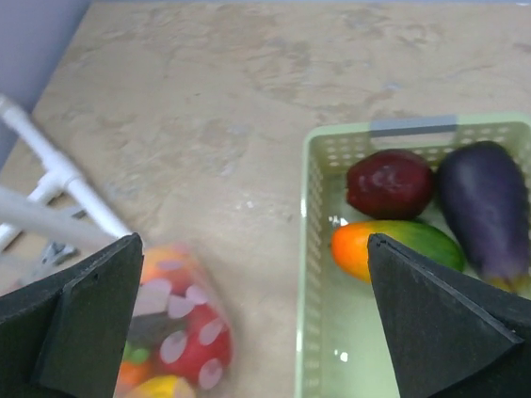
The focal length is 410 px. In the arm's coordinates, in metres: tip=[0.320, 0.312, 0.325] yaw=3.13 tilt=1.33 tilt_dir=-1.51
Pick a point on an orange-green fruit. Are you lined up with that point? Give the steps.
Orange-green fruit: pixel (416, 237)
Where the gripper would land, going straight down: (346, 348)
Error right in the image ≈ 0.079 m
Error up in the image ≈ 0.086 m
Image right, in the arm's axes = (cos(yaw), sin(yaw)) = (cos(3.13), sin(3.13)) = (-1.000, 0.012)
Image up, in the arm's axes = (-sin(yaw), cos(yaw)) = (-0.012, -1.000)
Move = error right · image right + error up · image up = 0.079 · (-1.000, 0.012) + 0.086 · (-0.012, -1.000) = (-0.080, -0.085) m
Goal = tip + move = (0.320, 0.312) + (-0.080, -0.085) = (0.240, 0.227) m
Distance to move = √((-0.080)² + (-0.085)²) = 0.117 m
Lined up (within 0.02 m)? 0.117 ≥ 0.02, so no
